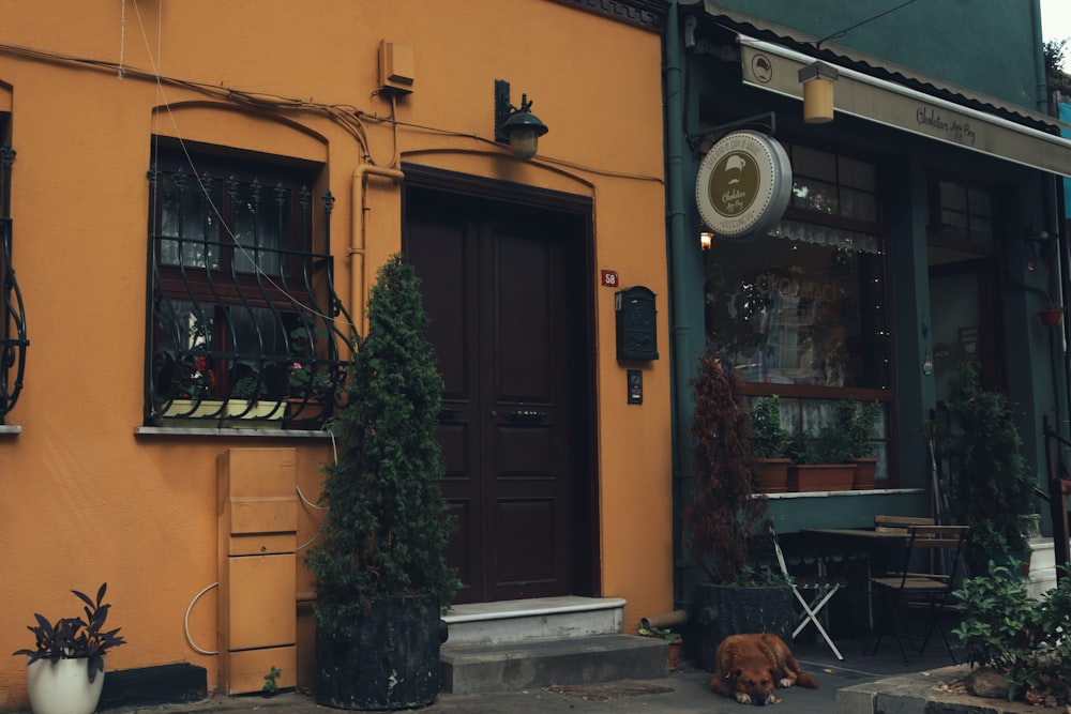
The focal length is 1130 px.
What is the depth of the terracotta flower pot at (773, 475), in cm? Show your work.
Endpoints: (755, 475), (788, 475)
True span ≈ 25.3 cm
Span in the image = 788 - 755 = 33 px
Depth = focal length × true span / span in the image = 1130 × 25.3 / 33 = 866.3 cm
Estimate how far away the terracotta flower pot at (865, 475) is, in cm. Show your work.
Endpoints: (864, 457), (864, 490)
True span ≈ 26.9 cm
Span in the image = 490 - 457 = 33 px
Depth = focal length × true span / span in the image = 1130 × 26.9 / 33 = 921.1 cm
